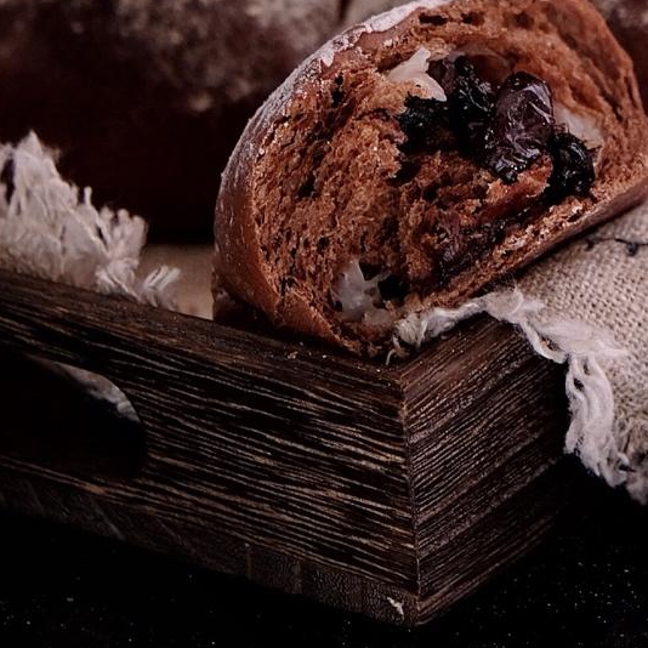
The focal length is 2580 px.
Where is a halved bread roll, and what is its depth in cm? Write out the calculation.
Pixel: (427, 162)
Edge pixels: (216, 283), (620, 50)
Apparent size = √((620 - 216)² + (283 - 50)²) = 466 px
Actual size ≈ 7.3 cm
Depth = focal length · actual size / apparent size = 2580 · 7.3 / 466 = 40.4 cm
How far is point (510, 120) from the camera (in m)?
0.40
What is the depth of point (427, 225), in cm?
40.6
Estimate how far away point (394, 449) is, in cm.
37.8
